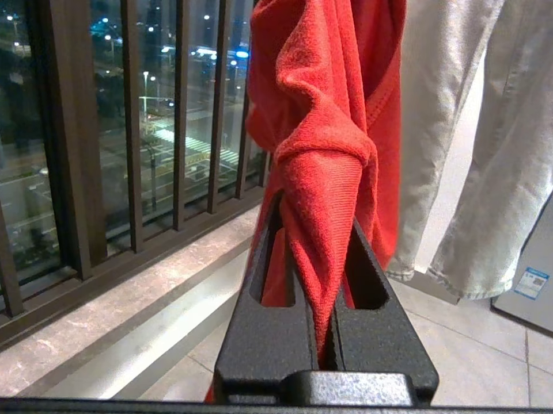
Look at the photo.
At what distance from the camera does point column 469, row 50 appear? I'd estimate 0.582 m.
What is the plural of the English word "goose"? The plural of "goose" is "geese".
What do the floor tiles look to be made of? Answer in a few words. Ceramic or stone
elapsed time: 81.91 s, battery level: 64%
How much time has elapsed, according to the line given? The elapsed time is 81.91 s.
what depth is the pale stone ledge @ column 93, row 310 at About 0.706 m.
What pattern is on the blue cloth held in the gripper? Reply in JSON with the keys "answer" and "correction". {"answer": null, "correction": "The cloth in the gripper is red, not blue, and it has no obvious pattern."}
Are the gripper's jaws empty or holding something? The jaws are holding part of a hanging piece of fabric.
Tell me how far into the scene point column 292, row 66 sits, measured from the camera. It's 0.105 m away.
